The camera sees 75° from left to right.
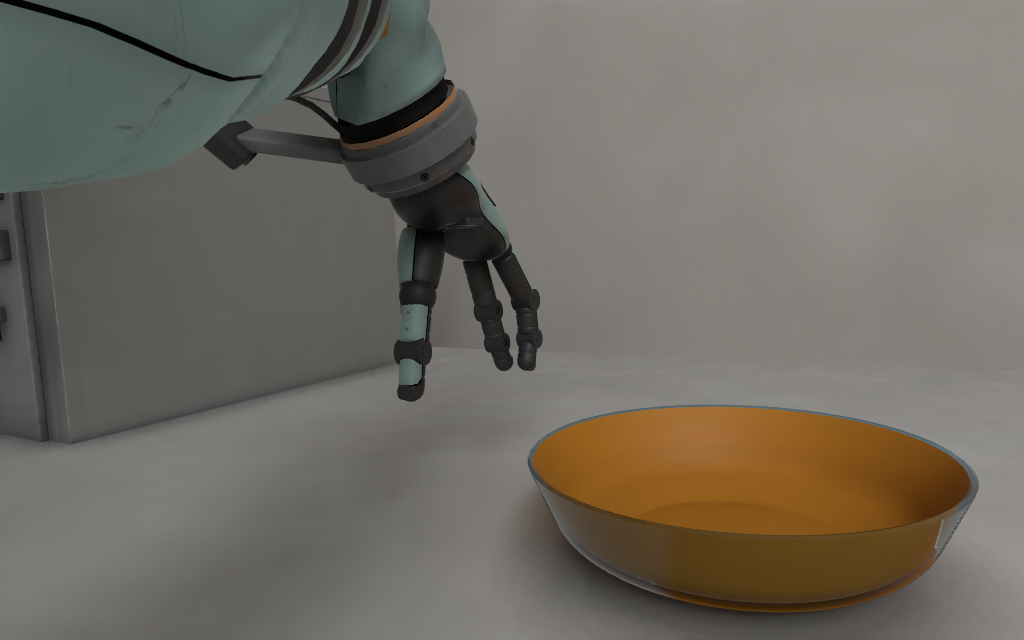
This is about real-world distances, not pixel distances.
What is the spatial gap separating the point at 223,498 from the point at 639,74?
41.85 inches

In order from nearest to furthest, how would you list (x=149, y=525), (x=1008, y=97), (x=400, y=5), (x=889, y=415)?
(x=400, y=5), (x=149, y=525), (x=889, y=415), (x=1008, y=97)

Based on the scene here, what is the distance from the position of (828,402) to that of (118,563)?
55.5 cm

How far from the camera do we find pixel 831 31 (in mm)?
1062

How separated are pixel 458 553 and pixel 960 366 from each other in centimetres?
99.0

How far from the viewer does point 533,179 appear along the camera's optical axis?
1.36m

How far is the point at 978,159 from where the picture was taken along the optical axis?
983 mm

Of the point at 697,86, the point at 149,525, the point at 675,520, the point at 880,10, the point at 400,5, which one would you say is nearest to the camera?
the point at 400,5

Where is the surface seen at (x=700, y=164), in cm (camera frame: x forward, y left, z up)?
(118.9, -33.4, 27.6)

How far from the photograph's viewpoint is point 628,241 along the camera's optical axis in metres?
1.27

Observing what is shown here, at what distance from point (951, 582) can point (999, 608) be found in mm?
22

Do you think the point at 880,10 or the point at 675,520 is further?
the point at 880,10

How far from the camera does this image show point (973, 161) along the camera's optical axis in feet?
3.24

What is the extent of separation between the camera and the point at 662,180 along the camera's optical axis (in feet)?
4.03

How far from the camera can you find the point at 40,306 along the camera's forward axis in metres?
0.58

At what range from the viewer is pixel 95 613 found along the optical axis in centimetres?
29.2

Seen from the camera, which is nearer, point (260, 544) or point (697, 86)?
point (260, 544)

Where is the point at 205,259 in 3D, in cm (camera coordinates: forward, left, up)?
(68.8, 31.4, 6.2)

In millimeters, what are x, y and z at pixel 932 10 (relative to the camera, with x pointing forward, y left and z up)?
(992, -621, 457)

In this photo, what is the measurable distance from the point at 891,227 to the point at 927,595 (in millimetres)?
919

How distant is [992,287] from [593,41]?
0.78 meters

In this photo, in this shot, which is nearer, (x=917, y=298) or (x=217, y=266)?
(x=217, y=266)

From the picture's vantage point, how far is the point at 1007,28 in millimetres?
949
